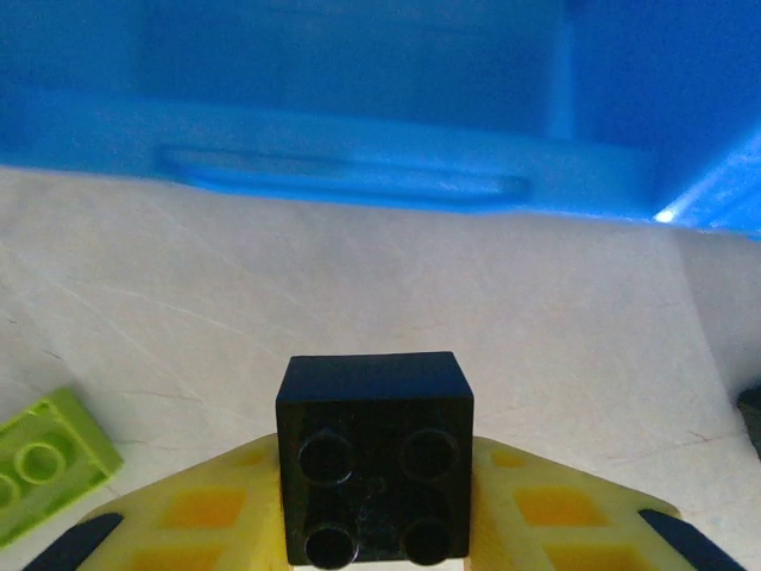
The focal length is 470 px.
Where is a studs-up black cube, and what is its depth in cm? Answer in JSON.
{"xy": [376, 427], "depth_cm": 7.6}
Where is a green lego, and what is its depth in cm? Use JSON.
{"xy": [56, 455], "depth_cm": 13.8}
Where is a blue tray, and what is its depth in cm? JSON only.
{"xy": [607, 107], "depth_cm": 12.6}
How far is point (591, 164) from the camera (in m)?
0.095
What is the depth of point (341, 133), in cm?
9.1
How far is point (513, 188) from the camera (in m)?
0.097
